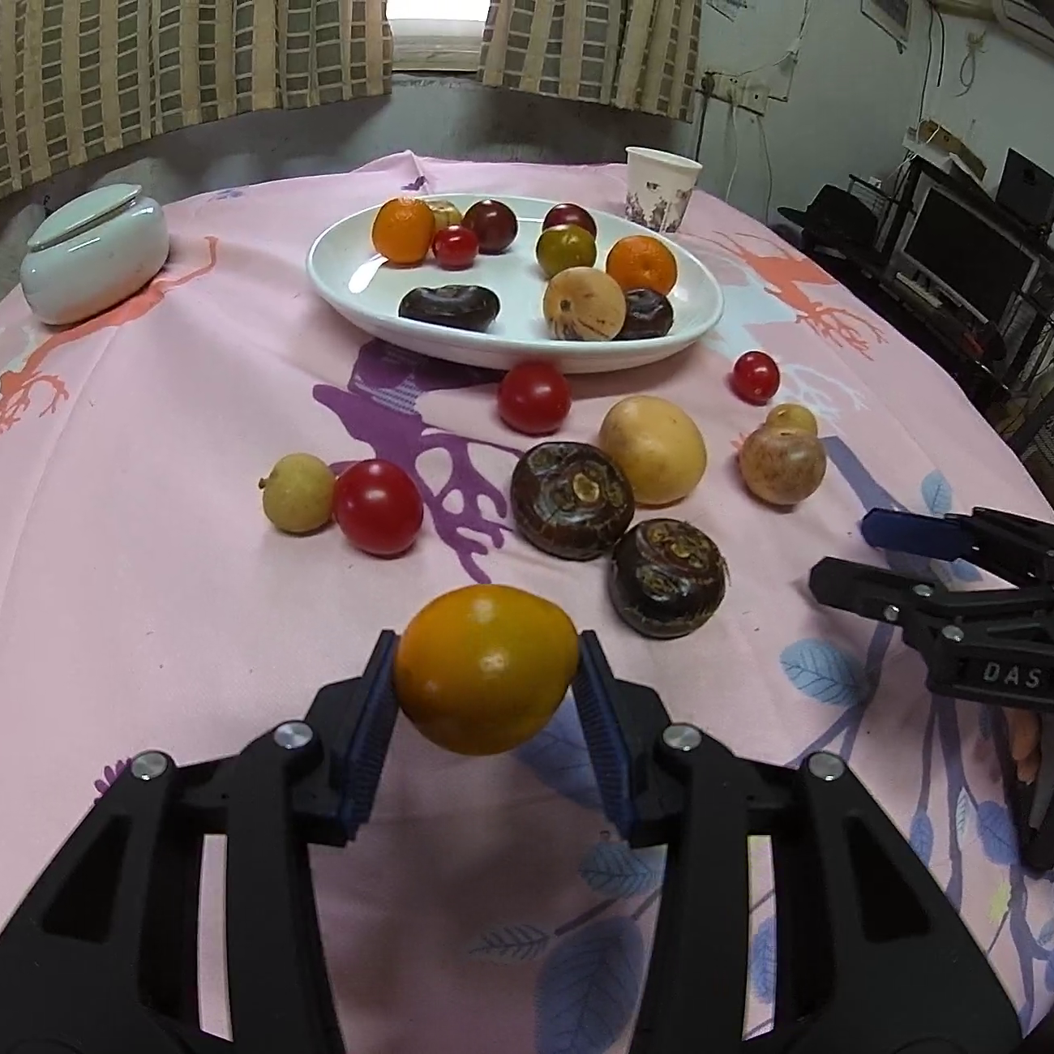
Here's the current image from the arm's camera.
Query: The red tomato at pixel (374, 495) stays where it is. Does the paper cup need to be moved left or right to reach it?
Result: left
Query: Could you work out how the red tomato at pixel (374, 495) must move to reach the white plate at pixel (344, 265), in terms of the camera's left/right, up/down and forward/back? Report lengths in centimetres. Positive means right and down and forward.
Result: [-5.4, -15.1, +12.3]
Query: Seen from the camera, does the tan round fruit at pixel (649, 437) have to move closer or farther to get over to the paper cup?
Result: farther
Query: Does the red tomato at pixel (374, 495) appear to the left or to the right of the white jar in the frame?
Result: right
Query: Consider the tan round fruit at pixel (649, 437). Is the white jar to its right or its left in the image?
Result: left
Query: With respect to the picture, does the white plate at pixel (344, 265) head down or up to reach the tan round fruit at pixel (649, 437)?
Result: down
